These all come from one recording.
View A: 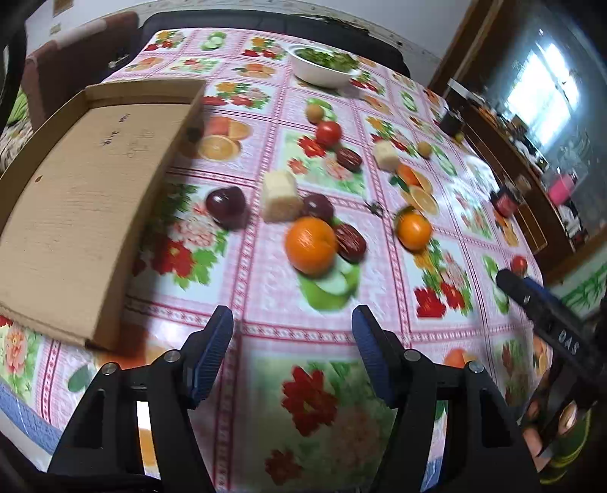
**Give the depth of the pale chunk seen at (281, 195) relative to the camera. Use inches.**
approximately 6.3 inches

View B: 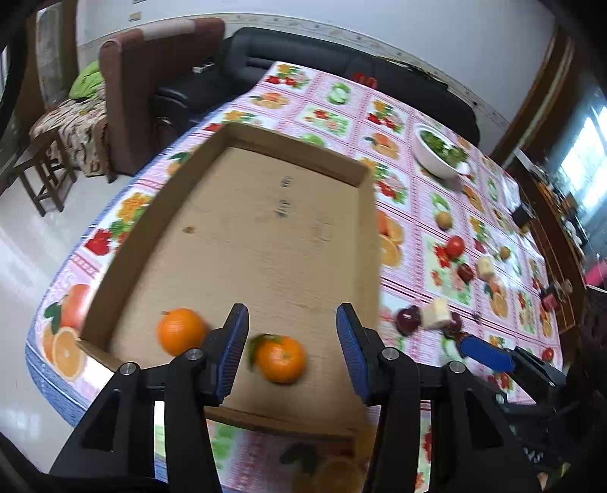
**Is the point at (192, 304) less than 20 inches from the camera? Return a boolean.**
true

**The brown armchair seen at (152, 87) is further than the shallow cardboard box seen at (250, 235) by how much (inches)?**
approximately 25.9 inches

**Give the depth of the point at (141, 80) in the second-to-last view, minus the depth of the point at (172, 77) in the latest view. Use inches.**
-30.2 inches

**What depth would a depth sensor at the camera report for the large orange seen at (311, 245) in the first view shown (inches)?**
approximately 5.6 inches

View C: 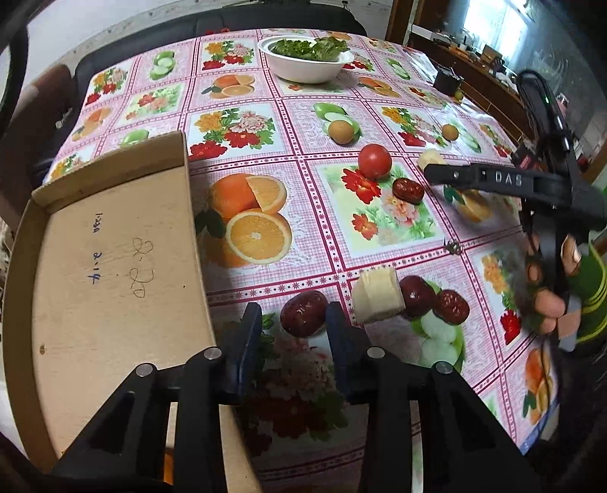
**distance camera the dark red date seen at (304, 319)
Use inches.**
approximately 4.6 inches

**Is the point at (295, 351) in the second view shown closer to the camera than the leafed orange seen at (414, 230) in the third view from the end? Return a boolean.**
true

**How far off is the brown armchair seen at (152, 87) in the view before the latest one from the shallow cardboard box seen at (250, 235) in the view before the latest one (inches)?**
approximately 51.6 inches

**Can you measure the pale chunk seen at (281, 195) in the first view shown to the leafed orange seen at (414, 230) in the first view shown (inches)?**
approximately 4.7 inches

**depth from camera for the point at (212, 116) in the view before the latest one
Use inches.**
approximately 13.7 inches

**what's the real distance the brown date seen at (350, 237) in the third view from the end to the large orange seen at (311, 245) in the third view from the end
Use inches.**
approximately 1.6 inches

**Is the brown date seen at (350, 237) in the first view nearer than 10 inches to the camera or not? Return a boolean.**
true

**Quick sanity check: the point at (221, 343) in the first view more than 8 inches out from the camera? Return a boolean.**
false

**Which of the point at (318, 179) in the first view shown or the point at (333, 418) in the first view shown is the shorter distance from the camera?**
the point at (333, 418) in the first view shown

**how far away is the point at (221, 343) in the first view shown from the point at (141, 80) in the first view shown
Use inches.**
approximately 12.9 inches

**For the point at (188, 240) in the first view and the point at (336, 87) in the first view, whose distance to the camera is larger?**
the point at (336, 87) in the first view

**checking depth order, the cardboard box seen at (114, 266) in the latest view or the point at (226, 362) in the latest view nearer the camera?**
the point at (226, 362) in the latest view

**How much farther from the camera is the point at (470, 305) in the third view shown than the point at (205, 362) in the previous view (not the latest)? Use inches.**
3.0 inches

